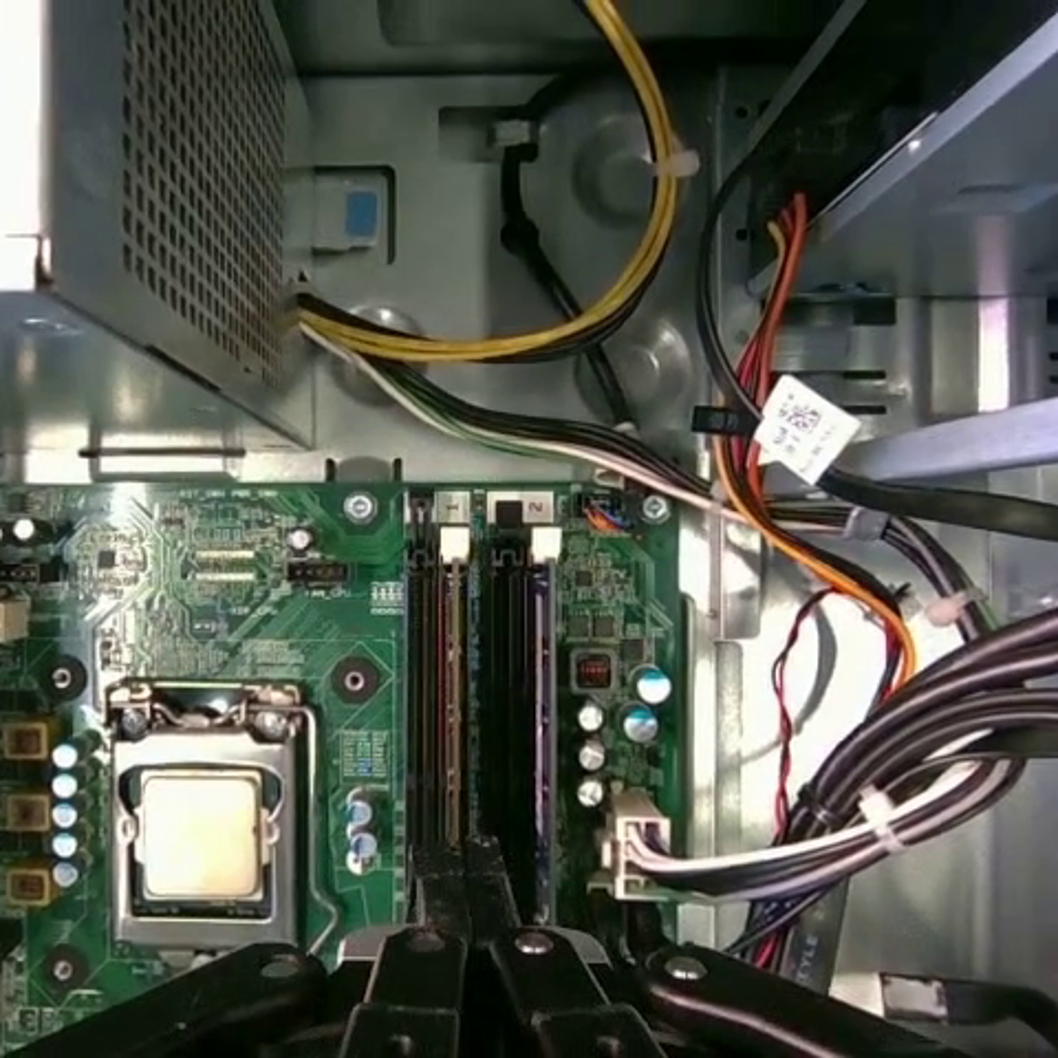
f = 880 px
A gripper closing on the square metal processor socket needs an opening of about 3.0 centimetres.
